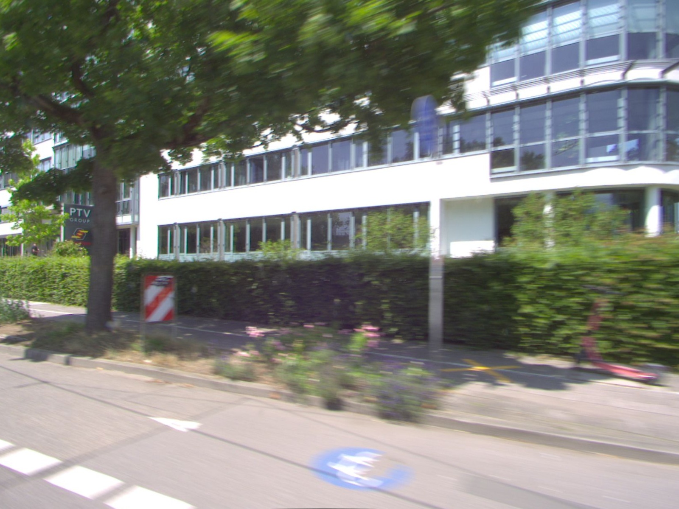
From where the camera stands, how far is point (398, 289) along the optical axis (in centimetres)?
840

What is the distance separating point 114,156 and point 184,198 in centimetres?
1814

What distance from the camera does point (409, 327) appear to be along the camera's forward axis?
327 inches

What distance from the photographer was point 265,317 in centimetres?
1038

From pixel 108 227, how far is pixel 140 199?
67.5 feet

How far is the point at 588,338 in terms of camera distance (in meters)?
6.08

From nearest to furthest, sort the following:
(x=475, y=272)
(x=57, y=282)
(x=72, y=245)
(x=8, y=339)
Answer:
(x=475, y=272), (x=8, y=339), (x=57, y=282), (x=72, y=245)

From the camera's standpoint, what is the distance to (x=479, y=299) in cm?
753

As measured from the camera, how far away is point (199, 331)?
9412 millimetres

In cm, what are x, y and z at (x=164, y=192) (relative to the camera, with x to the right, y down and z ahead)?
(-1205, -408, 2826)

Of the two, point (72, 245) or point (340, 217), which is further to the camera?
point (72, 245)

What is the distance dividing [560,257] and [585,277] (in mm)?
517

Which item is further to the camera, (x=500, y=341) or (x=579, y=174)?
(x=579, y=174)

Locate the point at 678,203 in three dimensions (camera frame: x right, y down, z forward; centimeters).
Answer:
(1182, -169, 1508)

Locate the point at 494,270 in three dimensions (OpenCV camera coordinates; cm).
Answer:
(270, 27, 741)

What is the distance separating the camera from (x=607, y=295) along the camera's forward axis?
6.06m

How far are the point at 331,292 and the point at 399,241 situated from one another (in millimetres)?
6252

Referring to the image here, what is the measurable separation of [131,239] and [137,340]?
23.0 meters

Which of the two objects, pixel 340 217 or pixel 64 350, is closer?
pixel 64 350

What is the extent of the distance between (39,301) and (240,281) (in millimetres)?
11834

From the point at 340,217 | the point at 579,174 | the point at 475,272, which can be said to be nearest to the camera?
the point at 475,272

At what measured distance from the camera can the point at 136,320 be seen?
1120 cm

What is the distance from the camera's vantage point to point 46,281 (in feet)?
54.3
